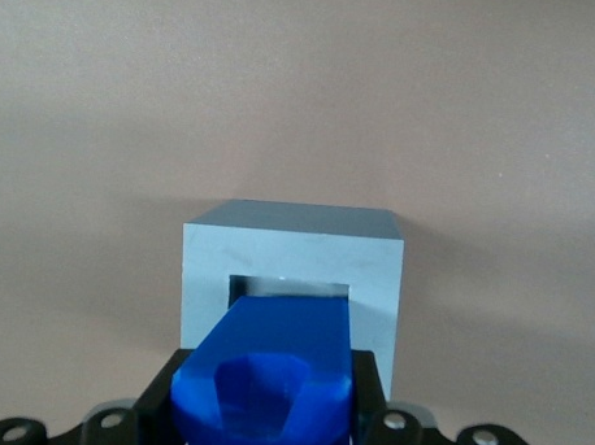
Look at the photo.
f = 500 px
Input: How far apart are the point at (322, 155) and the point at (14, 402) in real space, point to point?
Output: Approximately 24.2cm.
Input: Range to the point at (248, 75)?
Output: Approximately 26.8cm.
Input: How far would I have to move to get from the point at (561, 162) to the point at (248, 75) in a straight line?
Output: Approximately 17.4cm.
